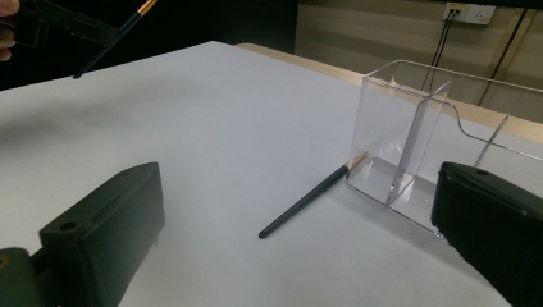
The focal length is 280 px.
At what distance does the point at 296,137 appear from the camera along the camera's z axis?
1.047ft

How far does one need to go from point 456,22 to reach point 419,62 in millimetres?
218

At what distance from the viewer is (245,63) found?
20.83 inches

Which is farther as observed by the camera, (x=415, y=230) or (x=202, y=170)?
(x=202, y=170)

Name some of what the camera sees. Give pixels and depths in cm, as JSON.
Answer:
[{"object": "box", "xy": [423, 115], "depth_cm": 17.5}, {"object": "pen", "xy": [307, 202], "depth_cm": 23.4}]

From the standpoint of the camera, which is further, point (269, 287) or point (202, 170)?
point (202, 170)

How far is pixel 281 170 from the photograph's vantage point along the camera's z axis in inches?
10.69

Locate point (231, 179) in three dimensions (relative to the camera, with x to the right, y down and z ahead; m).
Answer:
(-0.037, 0.025, 0.262)

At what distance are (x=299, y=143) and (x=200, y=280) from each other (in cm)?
17.6

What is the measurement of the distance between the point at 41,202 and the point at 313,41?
5.707ft

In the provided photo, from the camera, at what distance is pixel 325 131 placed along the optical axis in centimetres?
33.0

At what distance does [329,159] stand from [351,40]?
148.1 centimetres

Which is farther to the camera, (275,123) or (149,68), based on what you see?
(149,68)

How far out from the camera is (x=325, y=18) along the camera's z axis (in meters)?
1.614

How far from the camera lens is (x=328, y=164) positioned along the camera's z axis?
0.279m

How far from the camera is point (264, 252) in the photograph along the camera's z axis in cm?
19.8

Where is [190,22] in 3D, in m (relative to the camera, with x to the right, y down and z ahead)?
(-0.284, -0.461, 0.977)

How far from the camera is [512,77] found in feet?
3.787
